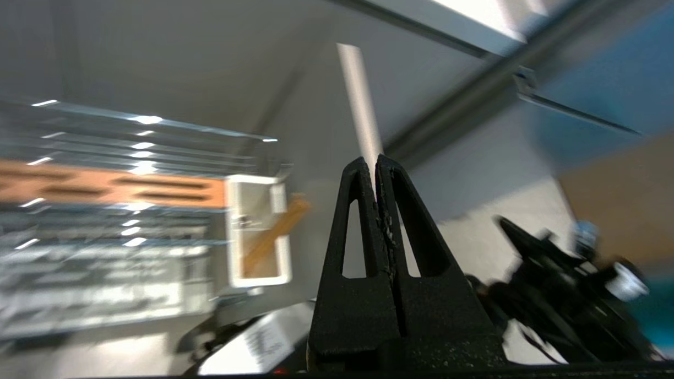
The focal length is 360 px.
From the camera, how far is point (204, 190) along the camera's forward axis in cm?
48.4

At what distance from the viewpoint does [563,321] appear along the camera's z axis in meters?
0.541

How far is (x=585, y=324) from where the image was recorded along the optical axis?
0.523 m

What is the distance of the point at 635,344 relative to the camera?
0.481 m

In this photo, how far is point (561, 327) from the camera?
54.2 centimetres

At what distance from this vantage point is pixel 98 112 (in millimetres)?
601

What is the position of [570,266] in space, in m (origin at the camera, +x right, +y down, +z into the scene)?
(0.362, 0.120, 0.543)

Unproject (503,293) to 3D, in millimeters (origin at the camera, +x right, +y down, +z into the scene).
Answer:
(291, 184, 616)

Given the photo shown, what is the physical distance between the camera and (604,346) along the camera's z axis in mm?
505

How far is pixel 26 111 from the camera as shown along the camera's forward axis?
55.3 cm

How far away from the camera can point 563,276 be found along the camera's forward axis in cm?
54.1
